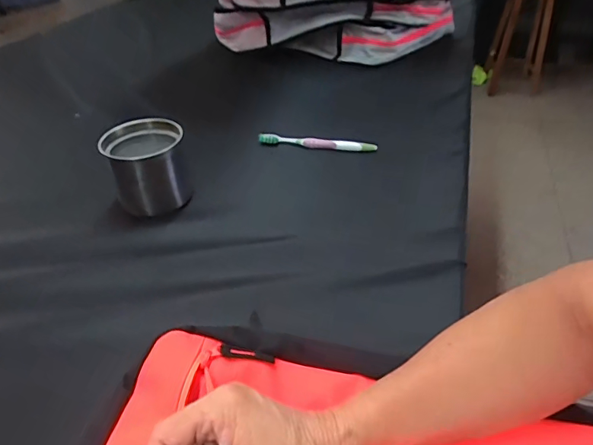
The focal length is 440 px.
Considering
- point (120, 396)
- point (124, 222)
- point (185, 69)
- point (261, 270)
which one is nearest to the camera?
point (120, 396)

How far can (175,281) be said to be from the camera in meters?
0.49

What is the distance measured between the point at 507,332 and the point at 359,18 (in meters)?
0.95

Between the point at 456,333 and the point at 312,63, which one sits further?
the point at 312,63

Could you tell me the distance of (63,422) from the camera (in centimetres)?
34.6

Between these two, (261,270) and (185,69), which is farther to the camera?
(185,69)

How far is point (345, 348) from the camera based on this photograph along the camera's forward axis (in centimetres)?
38.7

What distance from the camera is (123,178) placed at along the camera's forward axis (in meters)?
0.55

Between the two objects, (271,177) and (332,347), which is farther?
(271,177)

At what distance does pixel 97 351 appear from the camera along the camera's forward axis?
396 mm

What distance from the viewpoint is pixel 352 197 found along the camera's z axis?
76.2 centimetres

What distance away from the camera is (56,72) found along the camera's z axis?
39.26 inches

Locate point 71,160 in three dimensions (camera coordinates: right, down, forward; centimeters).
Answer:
(-32.3, -8.9, 63.5)

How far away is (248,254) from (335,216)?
0.30 metres

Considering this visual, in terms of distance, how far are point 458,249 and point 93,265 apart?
1.408 ft

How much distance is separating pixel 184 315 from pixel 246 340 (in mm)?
99

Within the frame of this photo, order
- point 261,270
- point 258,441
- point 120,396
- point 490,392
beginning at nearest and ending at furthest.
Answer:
point 258,441
point 490,392
point 120,396
point 261,270

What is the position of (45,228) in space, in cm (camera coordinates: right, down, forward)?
(-32.1, 0.8, 56.4)

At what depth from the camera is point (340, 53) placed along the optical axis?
1066 mm

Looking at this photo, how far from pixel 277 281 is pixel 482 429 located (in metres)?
0.24

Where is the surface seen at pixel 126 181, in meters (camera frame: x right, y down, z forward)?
(-0.214, -0.051, 0.557)

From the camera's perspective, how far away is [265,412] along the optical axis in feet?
0.91

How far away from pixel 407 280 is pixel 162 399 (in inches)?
10.69
